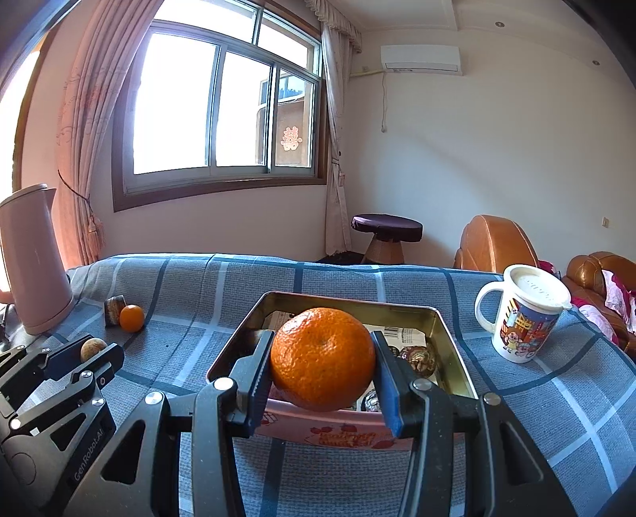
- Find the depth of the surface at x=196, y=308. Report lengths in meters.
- Approx. 0.294 meters
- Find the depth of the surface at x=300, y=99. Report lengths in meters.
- Approx. 1.771 meters
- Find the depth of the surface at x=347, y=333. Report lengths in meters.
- Approx. 0.095 meters
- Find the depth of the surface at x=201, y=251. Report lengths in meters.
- Approx. 1.289 meters
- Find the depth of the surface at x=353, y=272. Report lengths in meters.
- Approx. 0.321 meters
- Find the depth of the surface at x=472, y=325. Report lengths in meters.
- Approx. 0.282 meters
